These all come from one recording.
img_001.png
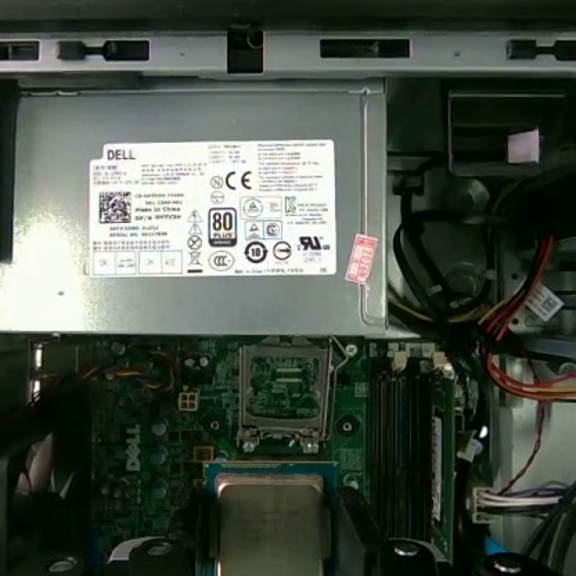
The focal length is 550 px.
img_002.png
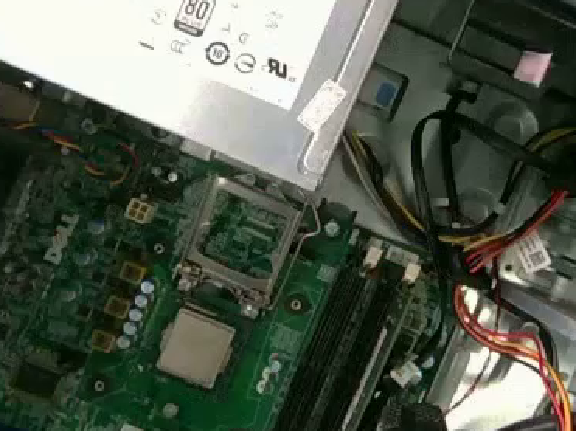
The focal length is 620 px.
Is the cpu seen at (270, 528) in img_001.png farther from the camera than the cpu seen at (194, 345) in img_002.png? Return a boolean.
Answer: false
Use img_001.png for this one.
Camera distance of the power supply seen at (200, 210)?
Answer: 173 millimeters
